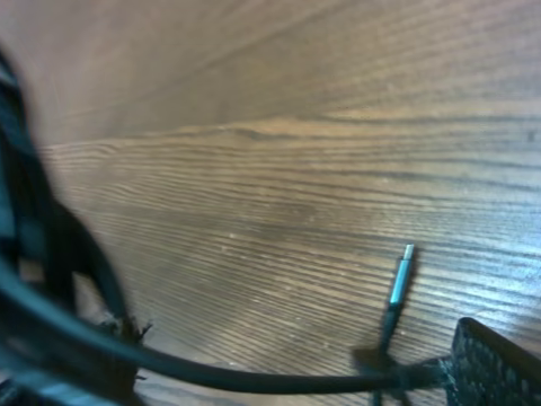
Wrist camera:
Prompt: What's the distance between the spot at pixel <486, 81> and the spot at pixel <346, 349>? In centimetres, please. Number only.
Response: 14.9

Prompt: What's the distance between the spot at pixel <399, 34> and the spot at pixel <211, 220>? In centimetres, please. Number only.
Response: 17.5

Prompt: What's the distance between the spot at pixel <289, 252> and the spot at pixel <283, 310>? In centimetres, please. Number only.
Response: 3.4

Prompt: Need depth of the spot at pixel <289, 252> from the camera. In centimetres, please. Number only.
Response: 22.0

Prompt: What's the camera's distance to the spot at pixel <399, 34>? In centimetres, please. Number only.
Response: 20.6

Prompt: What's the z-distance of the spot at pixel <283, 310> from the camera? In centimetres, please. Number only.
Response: 21.3

